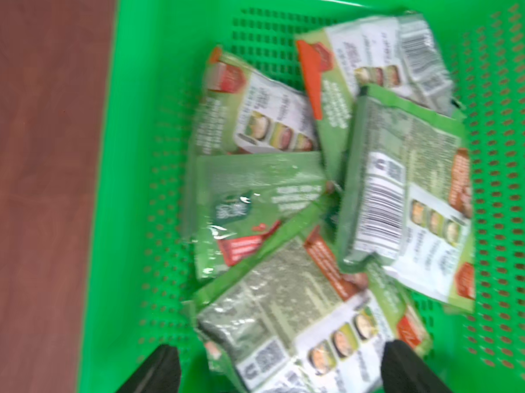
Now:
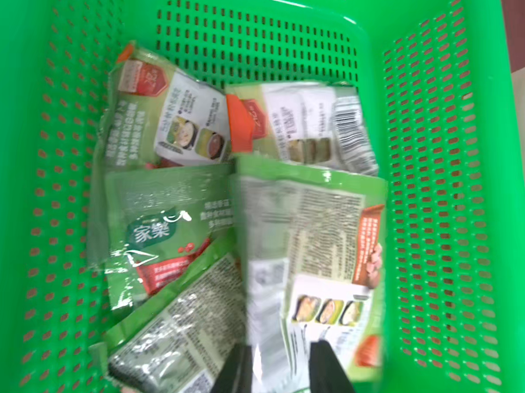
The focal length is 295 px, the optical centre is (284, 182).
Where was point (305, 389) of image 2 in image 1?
[368, 369]
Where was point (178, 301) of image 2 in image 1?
[254, 273]
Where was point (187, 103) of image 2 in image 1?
[262, 99]
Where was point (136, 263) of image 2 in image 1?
[218, 237]
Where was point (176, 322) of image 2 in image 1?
[251, 291]
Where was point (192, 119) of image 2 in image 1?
[266, 113]
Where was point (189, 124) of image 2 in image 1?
[263, 118]
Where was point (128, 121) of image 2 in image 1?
[213, 115]
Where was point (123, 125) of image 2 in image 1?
[209, 118]
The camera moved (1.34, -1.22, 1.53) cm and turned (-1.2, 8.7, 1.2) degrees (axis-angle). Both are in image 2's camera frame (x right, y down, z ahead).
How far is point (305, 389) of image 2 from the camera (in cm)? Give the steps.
Same point in image 1: (368, 369)
Lens distortion: small, but non-square pixels can throw off triangulation
Estimated depth ≈ 17.7 cm
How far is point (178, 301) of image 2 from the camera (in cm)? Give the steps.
Same point in image 1: (254, 273)
Lens distortion: small, but non-square pixels can throw off triangulation
Estimated depth ≈ 16.7 cm
